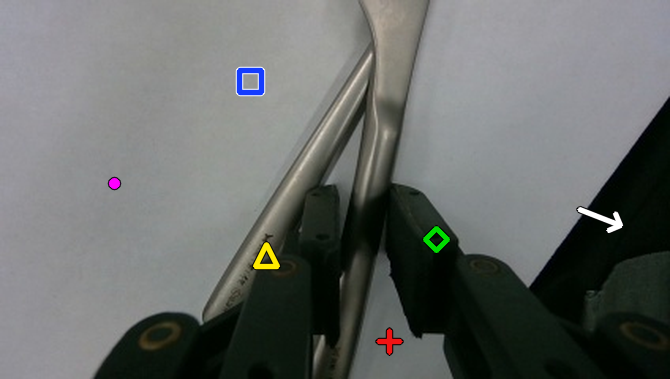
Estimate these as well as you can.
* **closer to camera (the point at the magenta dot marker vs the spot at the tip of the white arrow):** the point at the magenta dot marker
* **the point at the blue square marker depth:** 10.5 cm
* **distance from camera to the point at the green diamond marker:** 7.0 cm
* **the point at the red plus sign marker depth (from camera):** 11.6 cm
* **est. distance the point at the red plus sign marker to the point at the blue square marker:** 9.6 cm
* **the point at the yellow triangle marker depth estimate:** 9.7 cm
